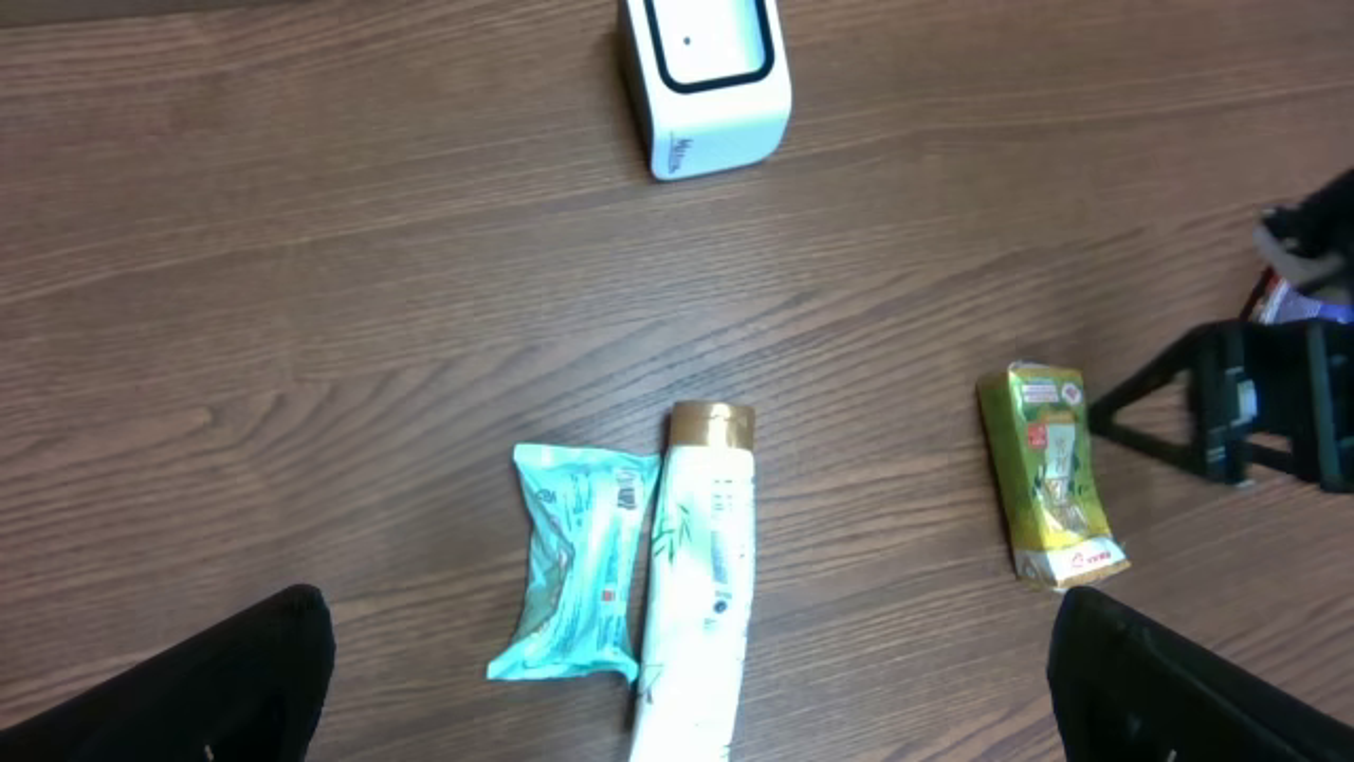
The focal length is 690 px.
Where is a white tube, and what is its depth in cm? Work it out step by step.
Position in the image: (703, 521)
Endpoints: (650, 579), (752, 590)
Span in the image = √((752 - 650)² + (590 - 579)²) = 103 px
Real span ≈ 5.5 cm
Distance = focal length · real span / span in the image = 690 · 5.5 / 103 = 36.8 cm
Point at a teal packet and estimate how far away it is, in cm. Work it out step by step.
Position in the image: (584, 485)
Endpoints: (561, 675), (586, 450)
Span in the image = √((586 - 561)² + (675 - 450)²) = 226 px
Real span ≈ 12.0 cm
Distance = focal length · real span / span in the image = 690 · 12.0 / 226 = 36.6 cm
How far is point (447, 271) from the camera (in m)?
0.42
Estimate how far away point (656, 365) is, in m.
0.43
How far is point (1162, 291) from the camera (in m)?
0.50
